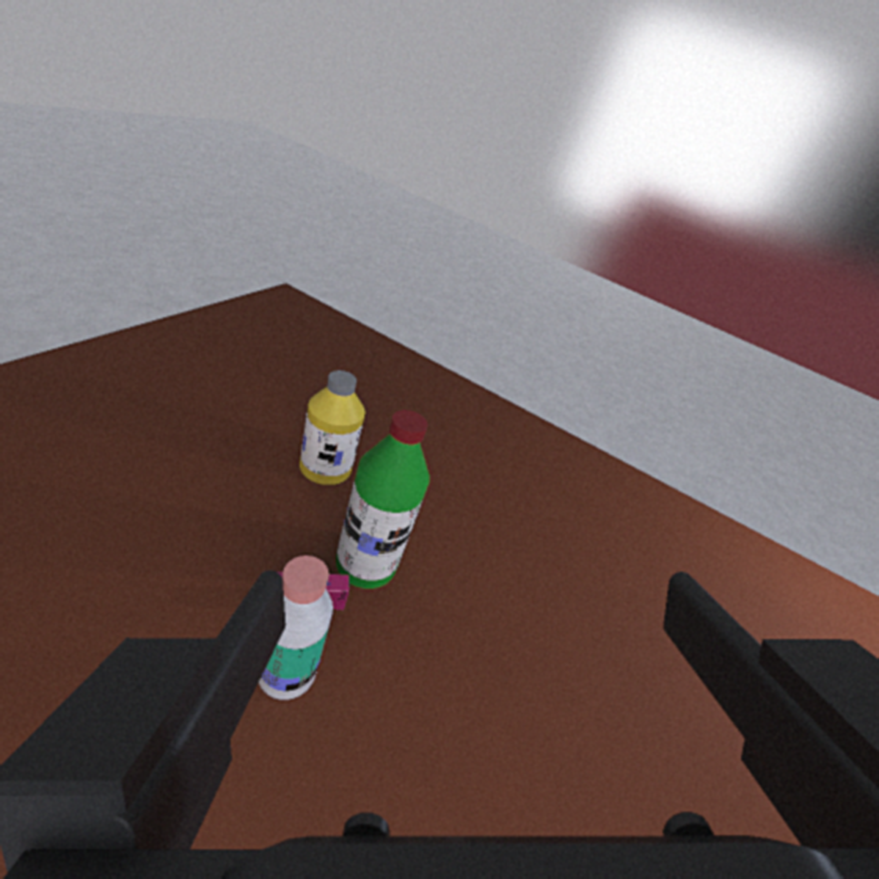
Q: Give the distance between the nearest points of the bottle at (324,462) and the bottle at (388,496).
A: about 3.3 inches
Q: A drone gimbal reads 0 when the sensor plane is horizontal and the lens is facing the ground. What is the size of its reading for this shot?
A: about 54 degrees
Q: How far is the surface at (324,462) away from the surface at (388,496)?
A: about 7.0 inches
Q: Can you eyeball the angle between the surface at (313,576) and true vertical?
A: about 90 degrees
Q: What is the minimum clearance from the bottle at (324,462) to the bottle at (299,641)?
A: about 7.9 inches
